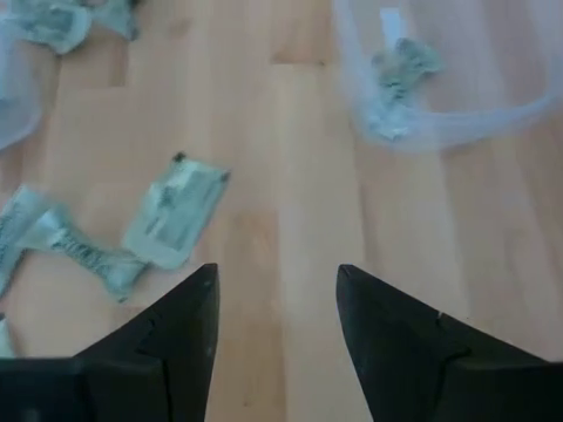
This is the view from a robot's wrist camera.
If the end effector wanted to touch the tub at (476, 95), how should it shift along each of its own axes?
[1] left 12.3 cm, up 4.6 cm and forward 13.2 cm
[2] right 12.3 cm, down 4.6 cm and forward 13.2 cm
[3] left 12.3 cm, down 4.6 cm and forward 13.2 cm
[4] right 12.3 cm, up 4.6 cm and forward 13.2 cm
[4] right 12.3 cm, up 4.6 cm and forward 13.2 cm
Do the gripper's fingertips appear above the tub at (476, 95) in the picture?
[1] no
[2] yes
[1] no
